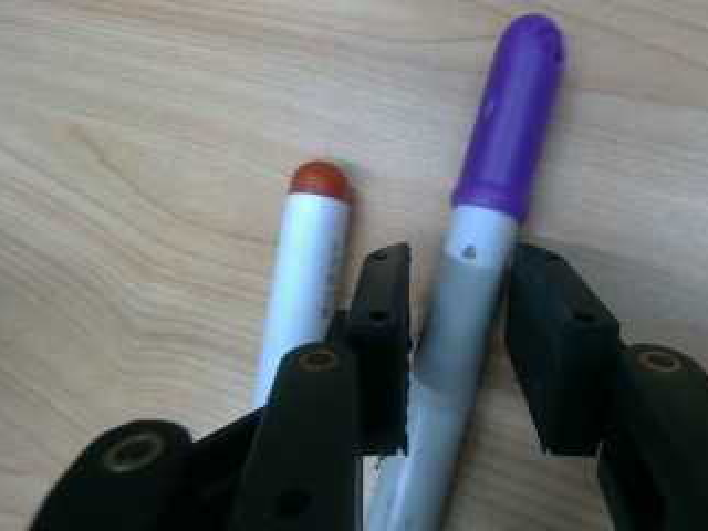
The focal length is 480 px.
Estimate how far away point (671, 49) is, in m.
0.113
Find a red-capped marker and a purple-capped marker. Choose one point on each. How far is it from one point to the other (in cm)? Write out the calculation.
Red-capped marker: at (310, 259), depth ≈ 11.0 cm
Purple-capped marker: at (476, 266), depth ≈ 9.4 cm
Offset in the image plane ≈ 3.6 cm
Depth offset = 11.0 − 9.4 = 1.6 cm
Straight-line distance = √(offset in the image plane² + depth offset²) = √(3.6² + 1.6²) = 3.9 cm
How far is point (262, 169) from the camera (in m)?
0.132
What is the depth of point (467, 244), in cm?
9.7
